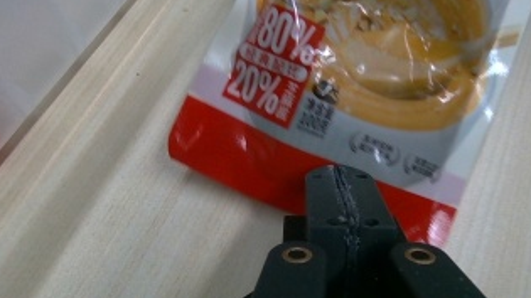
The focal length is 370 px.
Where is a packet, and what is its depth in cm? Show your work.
Pixel: (351, 74)
Edge pixels: (224, 23), (489, 119)
Size in pixels = √((489 - 224)² + (119 - 23)²) = 282 px
Real size ≈ 9.0 cm
Depth = focal length · real size / size in pixels = 370 · 9.0 / 282 = 11.8 cm
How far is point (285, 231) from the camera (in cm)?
8.8
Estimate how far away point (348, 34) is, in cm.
11.5
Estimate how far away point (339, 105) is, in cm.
11.3
